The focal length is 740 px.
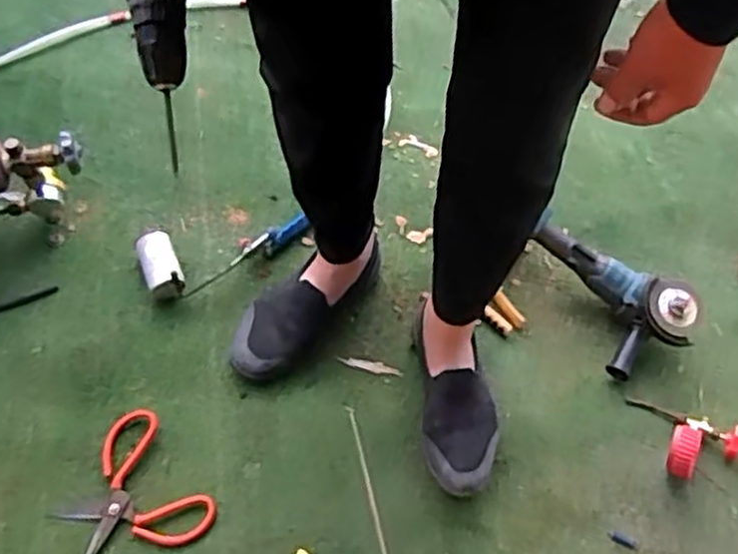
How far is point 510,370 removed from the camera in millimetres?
1116

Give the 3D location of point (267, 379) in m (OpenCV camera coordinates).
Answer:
(-0.142, 0.144, 1.057)

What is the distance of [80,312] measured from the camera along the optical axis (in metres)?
1.04

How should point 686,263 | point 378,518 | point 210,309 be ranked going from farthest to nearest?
point 686,263, point 210,309, point 378,518

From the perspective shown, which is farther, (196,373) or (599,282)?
(599,282)

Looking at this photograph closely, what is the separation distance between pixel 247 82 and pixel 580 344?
0.73 meters

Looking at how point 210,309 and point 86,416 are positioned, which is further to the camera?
point 210,309

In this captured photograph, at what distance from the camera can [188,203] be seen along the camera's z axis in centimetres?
119.0

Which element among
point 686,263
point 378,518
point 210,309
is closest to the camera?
point 378,518

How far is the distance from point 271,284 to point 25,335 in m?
0.34

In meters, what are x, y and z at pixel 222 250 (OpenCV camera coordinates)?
(-0.226, -0.043, 1.151)

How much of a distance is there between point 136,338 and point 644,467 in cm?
73.3

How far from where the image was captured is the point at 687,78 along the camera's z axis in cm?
55.9

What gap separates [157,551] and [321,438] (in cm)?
24.4

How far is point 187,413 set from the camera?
1003mm

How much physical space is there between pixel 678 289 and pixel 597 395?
0.20m

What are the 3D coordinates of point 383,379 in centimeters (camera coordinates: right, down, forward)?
(2.2, 14.9, 109.7)

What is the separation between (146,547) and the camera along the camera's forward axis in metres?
0.92

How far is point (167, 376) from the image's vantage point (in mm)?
1022

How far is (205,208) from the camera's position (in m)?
1.19

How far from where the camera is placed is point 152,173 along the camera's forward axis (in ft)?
3.93

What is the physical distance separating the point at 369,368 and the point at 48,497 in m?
0.45

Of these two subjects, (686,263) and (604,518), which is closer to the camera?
(604,518)
